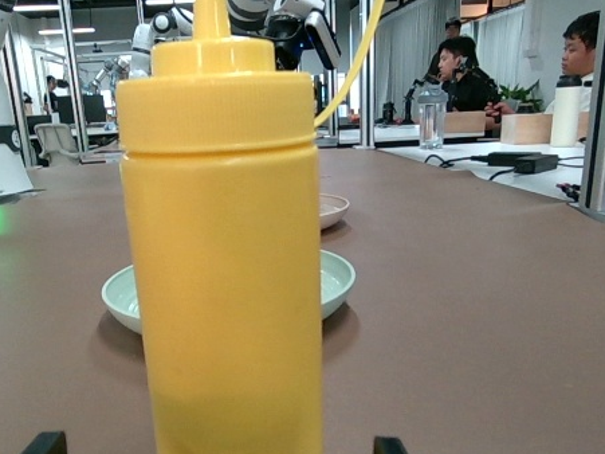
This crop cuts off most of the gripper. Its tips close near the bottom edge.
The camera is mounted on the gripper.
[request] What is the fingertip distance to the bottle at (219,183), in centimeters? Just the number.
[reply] 8.3
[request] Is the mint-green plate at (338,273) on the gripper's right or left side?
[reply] right
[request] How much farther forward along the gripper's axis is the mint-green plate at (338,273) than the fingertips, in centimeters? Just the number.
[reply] 27.0
